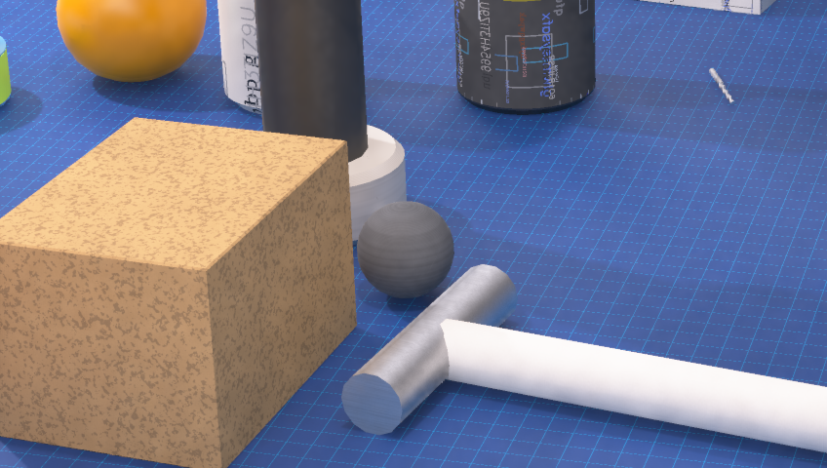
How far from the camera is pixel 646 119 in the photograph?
4.132ft

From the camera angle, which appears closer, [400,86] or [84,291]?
[84,291]

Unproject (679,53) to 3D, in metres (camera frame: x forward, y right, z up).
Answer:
(1.350, 0.148, 0.101)

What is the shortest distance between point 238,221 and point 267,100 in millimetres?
191

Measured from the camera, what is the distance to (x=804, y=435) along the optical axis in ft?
3.021

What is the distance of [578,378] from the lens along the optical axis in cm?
95.8

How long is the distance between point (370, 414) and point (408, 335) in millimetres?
40

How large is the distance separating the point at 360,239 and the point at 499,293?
0.240 ft

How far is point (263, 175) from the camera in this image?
0.981m

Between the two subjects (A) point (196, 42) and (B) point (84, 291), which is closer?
(B) point (84, 291)

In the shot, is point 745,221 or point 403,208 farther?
point 745,221

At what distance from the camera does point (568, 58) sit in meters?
1.262

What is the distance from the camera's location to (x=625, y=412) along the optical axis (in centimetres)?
95.8

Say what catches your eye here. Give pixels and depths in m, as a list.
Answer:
- ball (405, 250): 1.046 m

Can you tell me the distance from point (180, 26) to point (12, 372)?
1.295ft

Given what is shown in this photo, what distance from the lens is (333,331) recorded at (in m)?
1.022

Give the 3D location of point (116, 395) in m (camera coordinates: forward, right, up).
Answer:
(0.938, -0.115, -0.062)

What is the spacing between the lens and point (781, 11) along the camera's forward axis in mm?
1409
